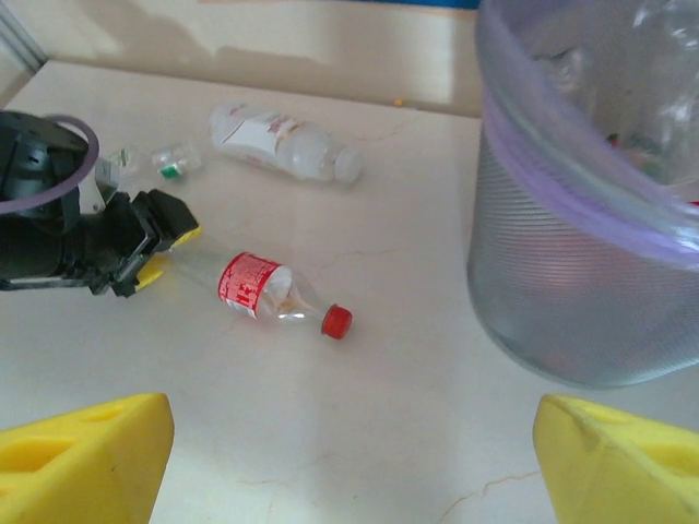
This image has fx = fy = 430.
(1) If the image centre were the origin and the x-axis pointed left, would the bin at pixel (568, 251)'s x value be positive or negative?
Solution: negative
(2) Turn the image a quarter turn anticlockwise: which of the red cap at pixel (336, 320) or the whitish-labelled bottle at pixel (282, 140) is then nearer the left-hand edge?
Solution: the whitish-labelled bottle
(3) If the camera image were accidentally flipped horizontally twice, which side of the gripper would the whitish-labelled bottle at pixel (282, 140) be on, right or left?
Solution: left
